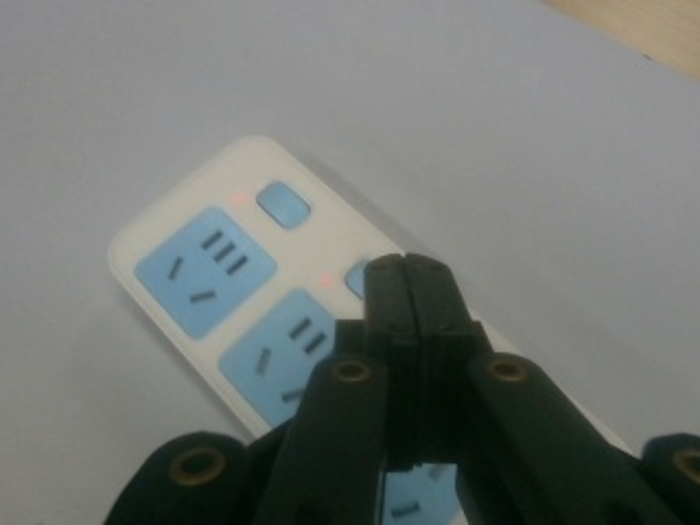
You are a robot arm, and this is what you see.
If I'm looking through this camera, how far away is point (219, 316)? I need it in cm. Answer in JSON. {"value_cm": 14.5}
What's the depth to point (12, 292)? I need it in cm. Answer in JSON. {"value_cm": 18.1}
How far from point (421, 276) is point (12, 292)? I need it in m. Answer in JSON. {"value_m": 0.163}
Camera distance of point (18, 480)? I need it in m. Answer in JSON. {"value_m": 0.156}
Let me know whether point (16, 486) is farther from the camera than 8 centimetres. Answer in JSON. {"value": true}
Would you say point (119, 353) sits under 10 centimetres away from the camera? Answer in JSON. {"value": false}
